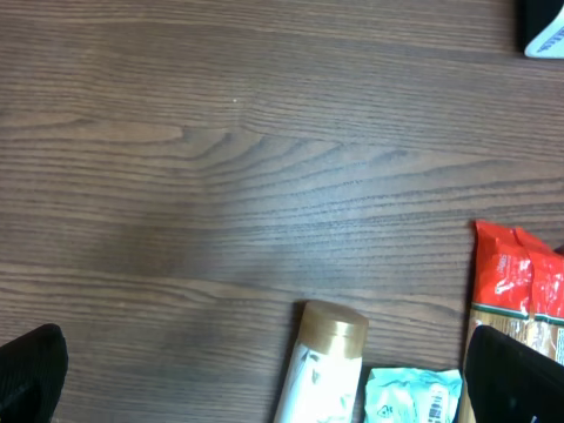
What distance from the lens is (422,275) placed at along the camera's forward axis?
0.319 meters

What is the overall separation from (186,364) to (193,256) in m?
0.086

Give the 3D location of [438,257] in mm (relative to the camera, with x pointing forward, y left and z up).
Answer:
(321, -129, -38)

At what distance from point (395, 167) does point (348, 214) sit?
0.184 feet

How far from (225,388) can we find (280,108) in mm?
230

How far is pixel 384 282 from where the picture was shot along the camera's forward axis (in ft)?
1.036

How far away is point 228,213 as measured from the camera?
30.8cm

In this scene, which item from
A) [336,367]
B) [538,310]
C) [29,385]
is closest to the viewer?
[29,385]

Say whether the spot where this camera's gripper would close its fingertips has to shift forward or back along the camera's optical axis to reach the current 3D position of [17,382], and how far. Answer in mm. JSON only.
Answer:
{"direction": "back", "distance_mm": 22}

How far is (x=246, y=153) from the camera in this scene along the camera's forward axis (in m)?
0.312

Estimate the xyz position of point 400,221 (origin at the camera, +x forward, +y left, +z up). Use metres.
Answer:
(0.320, -0.097, -0.008)

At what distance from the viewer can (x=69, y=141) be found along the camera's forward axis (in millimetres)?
299

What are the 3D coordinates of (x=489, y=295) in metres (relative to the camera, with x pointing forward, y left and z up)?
(0.295, -0.156, -0.063)

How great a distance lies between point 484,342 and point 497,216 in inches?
10.88

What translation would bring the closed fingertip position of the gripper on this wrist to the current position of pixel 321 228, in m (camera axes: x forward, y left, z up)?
(0.219, -0.038, 0.020)

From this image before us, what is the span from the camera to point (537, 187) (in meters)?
0.332

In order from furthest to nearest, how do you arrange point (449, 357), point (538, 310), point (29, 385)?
point (449, 357)
point (538, 310)
point (29, 385)

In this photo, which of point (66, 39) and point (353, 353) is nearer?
point (353, 353)

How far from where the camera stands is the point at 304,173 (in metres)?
0.315

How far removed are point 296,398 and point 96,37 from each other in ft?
1.058

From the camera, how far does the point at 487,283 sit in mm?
297

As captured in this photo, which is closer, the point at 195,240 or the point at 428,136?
the point at 195,240

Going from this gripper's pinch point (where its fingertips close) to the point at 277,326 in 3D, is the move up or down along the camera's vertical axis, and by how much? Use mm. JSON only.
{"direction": "down", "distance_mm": 58}

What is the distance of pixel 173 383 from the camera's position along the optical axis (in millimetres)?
296

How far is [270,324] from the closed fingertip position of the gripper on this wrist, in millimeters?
218

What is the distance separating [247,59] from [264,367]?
0.252m

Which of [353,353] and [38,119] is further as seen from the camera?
[38,119]
